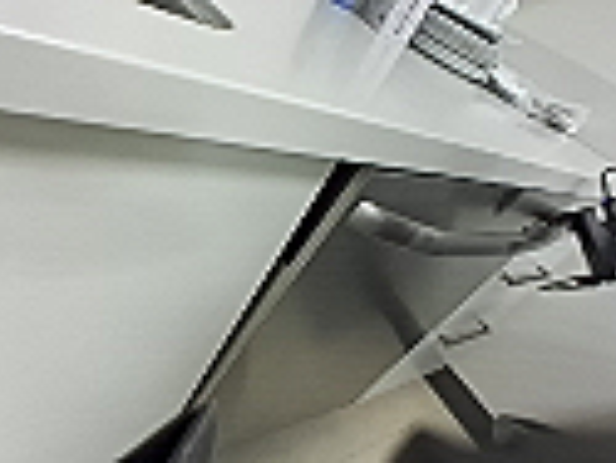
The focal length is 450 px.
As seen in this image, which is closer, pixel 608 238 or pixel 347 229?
pixel 347 229

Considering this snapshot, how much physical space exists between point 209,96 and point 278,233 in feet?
0.692

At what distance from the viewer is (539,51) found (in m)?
1.335

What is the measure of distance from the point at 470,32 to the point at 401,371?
0.866 metres

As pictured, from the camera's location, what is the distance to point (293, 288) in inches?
20.09

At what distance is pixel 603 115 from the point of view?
4.092 feet

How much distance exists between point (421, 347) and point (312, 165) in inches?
33.99

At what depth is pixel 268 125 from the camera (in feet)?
0.945

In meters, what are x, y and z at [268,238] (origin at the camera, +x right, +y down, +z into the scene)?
(-0.039, 0.007, 0.439)

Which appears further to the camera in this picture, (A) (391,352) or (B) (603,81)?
(B) (603,81)

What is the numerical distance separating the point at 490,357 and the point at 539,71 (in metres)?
0.865

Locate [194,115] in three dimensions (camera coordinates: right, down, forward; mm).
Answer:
(-64, -66, 249)

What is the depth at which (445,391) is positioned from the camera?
5.051 feet

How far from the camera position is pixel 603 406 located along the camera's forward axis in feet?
4.121

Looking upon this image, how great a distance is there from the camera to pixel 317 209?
1.472 feet

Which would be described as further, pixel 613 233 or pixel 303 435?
pixel 303 435

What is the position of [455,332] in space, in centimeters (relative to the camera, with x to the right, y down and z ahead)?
(38.8, 26.7, 121.2)

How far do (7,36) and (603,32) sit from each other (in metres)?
1.470

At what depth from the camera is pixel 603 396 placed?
1255 mm

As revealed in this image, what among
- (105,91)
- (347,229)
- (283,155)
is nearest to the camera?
(105,91)

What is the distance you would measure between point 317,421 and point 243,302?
84.9cm

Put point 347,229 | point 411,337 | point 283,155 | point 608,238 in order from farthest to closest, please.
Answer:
point 411,337 > point 608,238 > point 347,229 > point 283,155

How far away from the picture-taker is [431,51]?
1.025 metres
